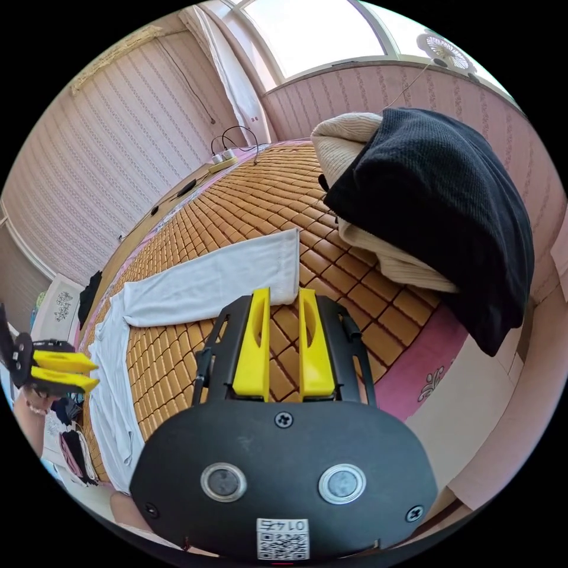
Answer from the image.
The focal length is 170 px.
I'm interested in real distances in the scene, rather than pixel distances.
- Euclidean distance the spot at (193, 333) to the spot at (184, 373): 2.5 inches.
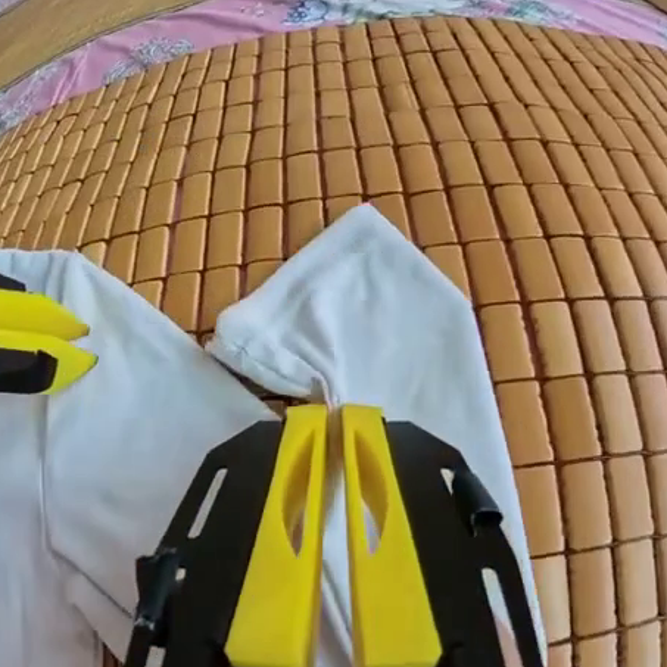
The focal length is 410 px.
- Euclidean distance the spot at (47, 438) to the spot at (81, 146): 11.2 inches.
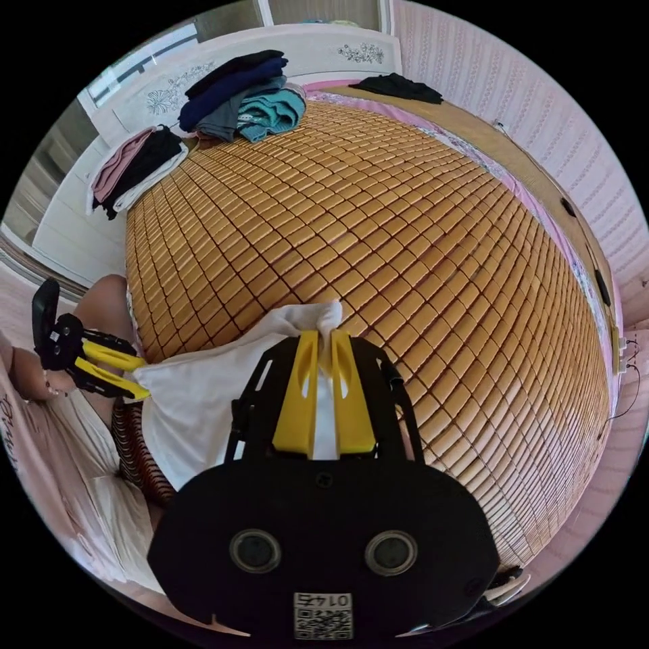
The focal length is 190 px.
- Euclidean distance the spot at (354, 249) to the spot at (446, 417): 9.3 inches.
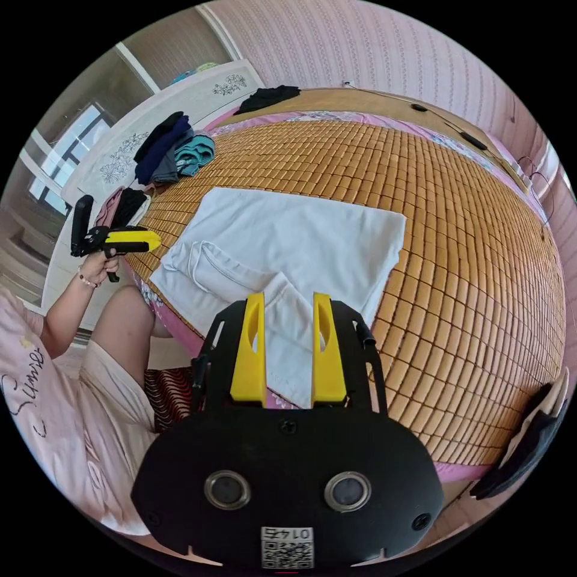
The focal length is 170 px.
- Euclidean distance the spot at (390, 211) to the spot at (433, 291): 5.9 inches.
